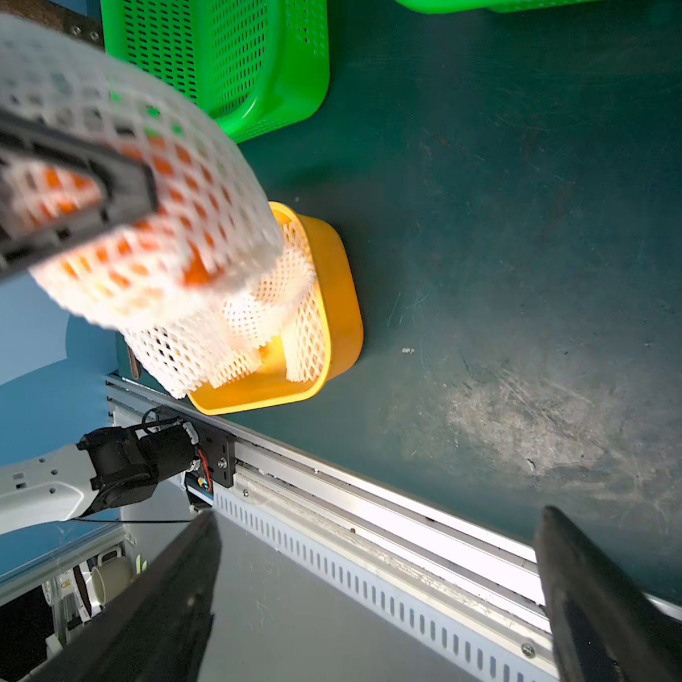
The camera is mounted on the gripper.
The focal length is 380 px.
Horizontally, the yellow tray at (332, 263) is offset from the gripper to the left.
Along where the gripper points, the separation between its tips and the yellow tray is 0.263 m.
